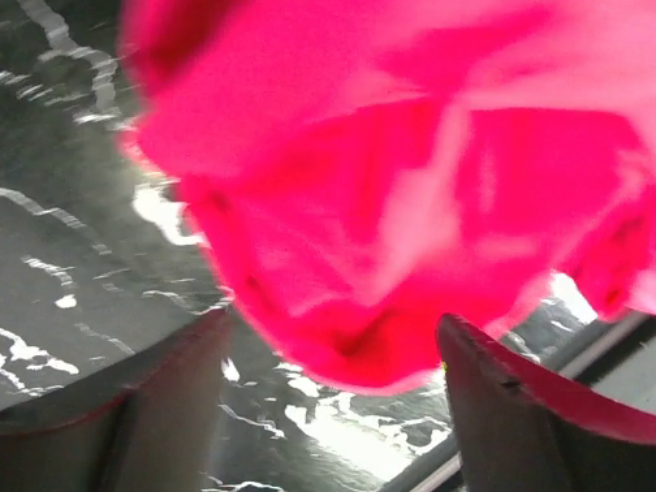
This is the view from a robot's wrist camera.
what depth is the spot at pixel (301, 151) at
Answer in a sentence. Seen from the camera, the spot at pixel (301, 151) lies at a depth of 137 millimetres.
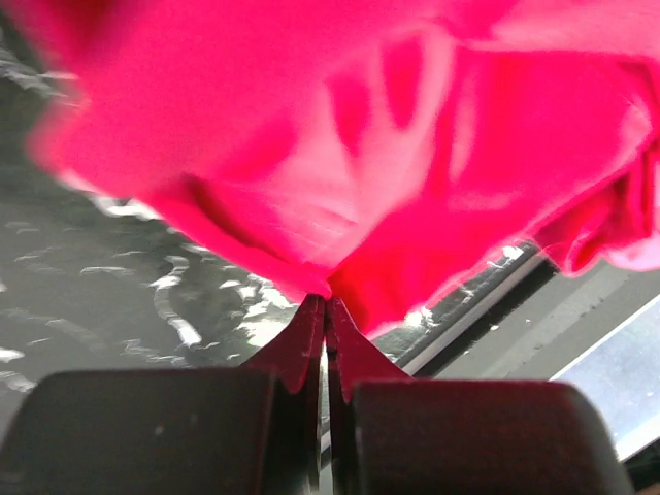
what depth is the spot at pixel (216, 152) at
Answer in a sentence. Seen from the camera, the spot at pixel (216, 152) lies at a depth of 125 millimetres.
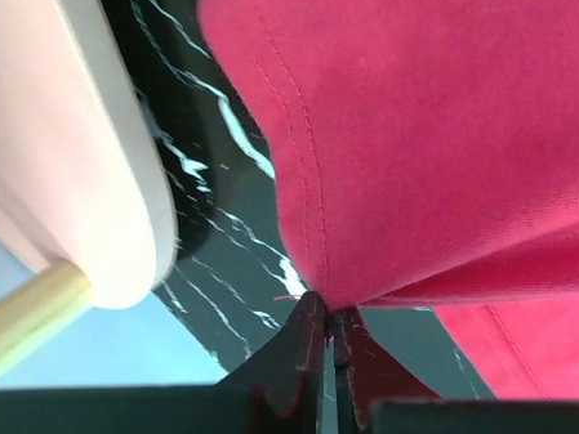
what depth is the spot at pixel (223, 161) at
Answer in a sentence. Seen from the camera, the spot at pixel (223, 161) lies at a depth of 212 millimetres.
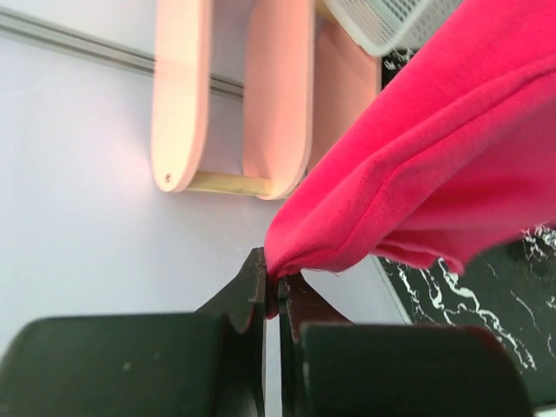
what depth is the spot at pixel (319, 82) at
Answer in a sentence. Seen from the camera, the spot at pixel (319, 82) lies at a depth of 713 millimetres.
